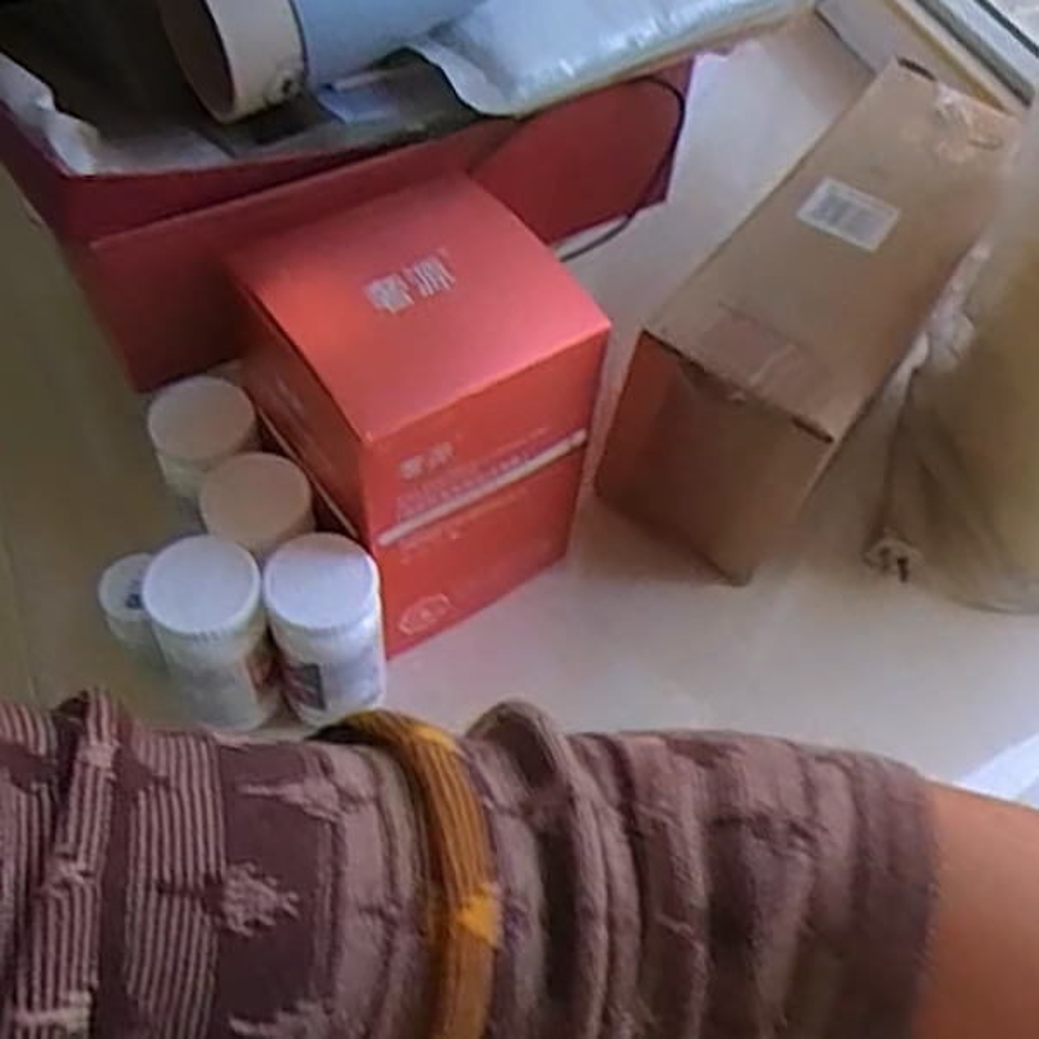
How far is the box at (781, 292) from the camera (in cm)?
62.9
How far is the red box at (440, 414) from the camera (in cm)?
53.0
